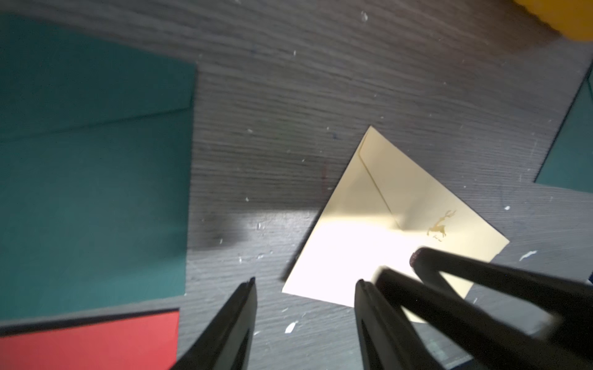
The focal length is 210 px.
Suppose the arm on whichever side of the frame is closer handles the cream envelope at column 392, row 211. Is that the left-side arm? no
Between the claim that the red envelope at column 130, row 343 is further left than the cream envelope at column 392, row 211 and the claim that the cream envelope at column 392, row 211 is further left than the red envelope at column 130, row 343, which is mistaken, the first claim or the second claim? the second claim
